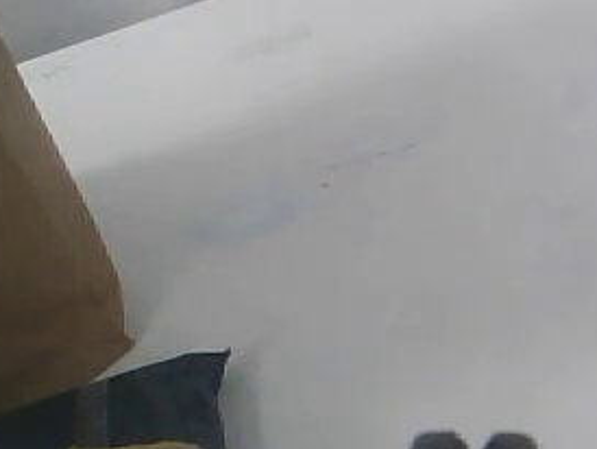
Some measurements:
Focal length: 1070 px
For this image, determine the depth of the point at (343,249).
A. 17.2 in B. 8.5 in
A
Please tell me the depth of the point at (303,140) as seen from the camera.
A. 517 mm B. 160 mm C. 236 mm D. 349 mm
A
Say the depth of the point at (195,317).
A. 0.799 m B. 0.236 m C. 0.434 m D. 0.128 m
C
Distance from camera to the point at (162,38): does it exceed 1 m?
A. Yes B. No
B
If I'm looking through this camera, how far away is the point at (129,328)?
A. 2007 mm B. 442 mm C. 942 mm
B
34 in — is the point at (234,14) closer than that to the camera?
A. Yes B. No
A
